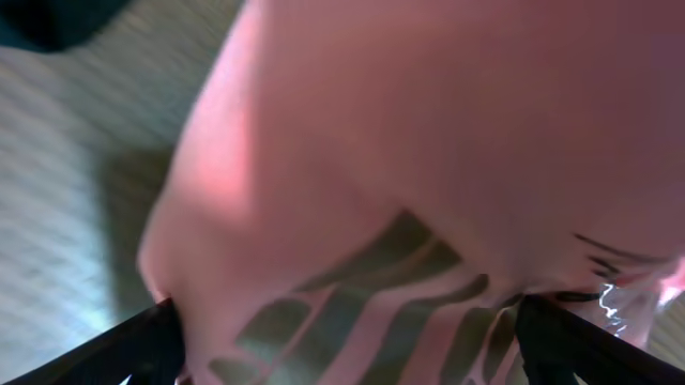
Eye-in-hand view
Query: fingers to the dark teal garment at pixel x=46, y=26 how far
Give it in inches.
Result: 3.8 inches.
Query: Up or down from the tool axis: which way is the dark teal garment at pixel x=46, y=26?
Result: Up.
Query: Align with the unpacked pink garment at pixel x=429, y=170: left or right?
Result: Right.
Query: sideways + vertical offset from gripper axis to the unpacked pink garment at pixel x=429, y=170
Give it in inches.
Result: Right by 1.0 inches, up by 1.4 inches.
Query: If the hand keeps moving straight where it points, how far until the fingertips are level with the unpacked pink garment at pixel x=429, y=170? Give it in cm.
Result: 1.8 centimetres.
